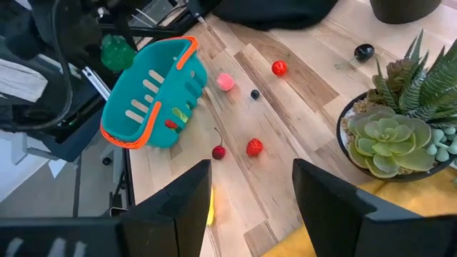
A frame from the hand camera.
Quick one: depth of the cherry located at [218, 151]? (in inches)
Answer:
The camera is 15 in from the cherry located at [218, 151].
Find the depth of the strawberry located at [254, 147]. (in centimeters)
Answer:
35 cm from the camera.
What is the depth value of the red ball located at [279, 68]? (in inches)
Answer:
Close to 15 in.
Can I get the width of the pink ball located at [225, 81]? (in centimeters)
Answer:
That'd be about 4 cm.
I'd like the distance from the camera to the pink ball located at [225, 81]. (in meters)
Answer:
0.44 m from the camera.
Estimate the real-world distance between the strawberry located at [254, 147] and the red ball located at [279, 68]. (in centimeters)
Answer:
Just about 14 cm.
